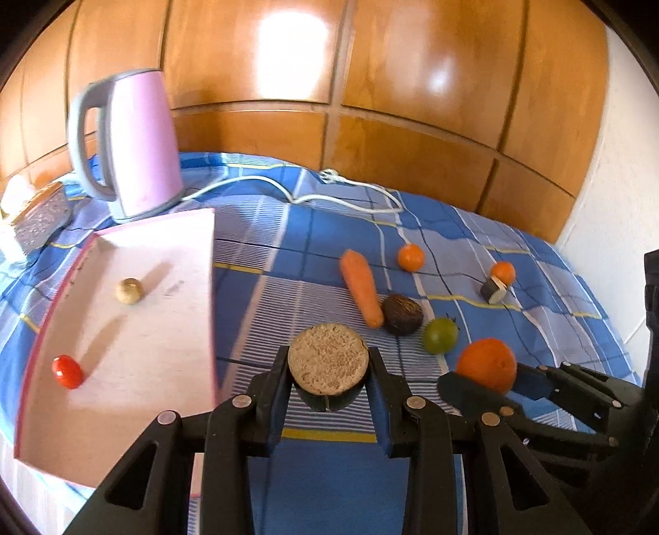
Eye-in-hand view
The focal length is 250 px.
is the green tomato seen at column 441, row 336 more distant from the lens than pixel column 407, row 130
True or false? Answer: False
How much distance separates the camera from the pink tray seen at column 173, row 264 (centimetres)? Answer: 23.9 cm
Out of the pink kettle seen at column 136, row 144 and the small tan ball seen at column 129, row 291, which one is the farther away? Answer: The pink kettle
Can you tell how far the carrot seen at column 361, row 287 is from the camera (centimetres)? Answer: 23.3 cm
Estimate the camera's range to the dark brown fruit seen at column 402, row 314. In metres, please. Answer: 0.213 m
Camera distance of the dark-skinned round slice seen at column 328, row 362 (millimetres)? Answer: 98 mm
